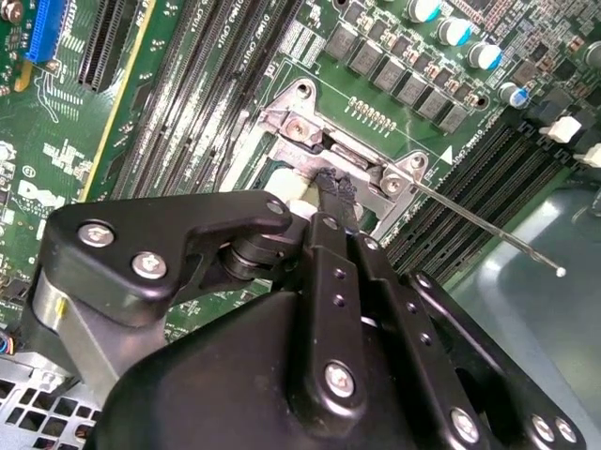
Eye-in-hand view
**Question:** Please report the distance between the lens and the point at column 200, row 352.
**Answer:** About 0.063 m from the camera.

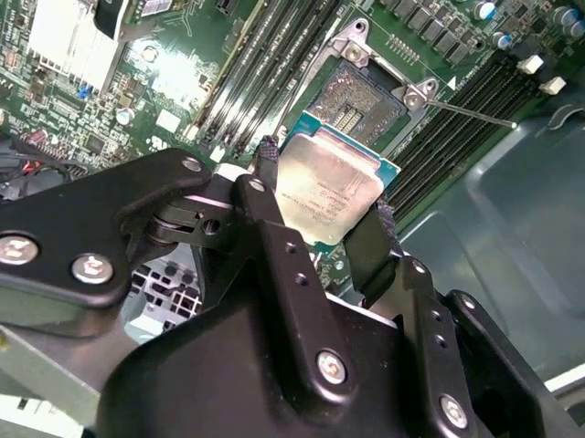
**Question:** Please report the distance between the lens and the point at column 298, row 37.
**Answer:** About 0.206 m from the camera.

